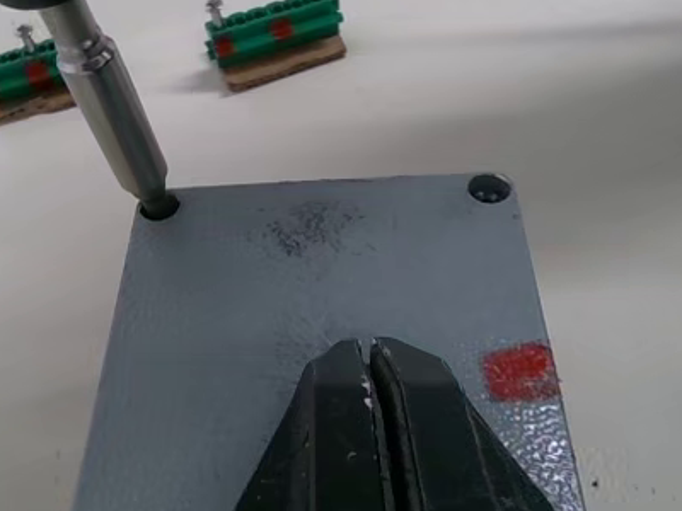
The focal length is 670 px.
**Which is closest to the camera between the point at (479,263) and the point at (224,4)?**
The point at (479,263).

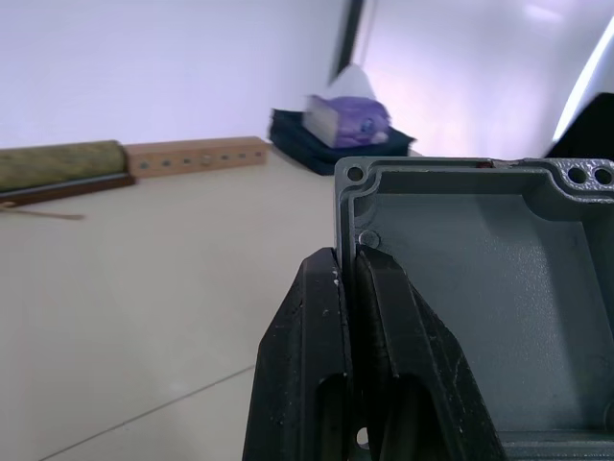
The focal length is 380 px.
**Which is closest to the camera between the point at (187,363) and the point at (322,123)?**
The point at (187,363).

